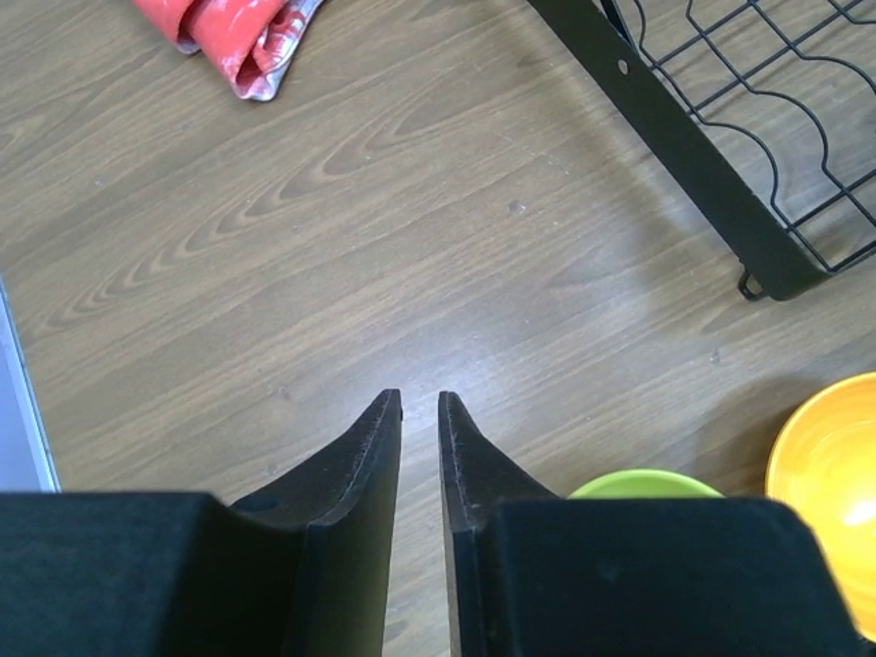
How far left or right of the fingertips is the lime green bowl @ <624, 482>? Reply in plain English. Roughly 0.095 m to the right for the lime green bowl @ <624, 482>.
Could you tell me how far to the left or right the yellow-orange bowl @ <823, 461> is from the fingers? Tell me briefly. For the yellow-orange bowl @ <823, 461>: 0.206 m to the right.
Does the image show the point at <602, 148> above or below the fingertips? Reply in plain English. The point at <602, 148> appears above the fingertips in the image.
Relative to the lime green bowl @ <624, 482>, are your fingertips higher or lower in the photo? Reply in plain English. The fingertips are higher in the photo.
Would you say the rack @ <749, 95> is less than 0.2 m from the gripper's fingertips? no
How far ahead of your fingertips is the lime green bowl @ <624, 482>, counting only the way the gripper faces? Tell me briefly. Close to 0.029 m.
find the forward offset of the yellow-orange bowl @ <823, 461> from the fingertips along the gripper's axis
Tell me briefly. 0.045 m along the approach axis.
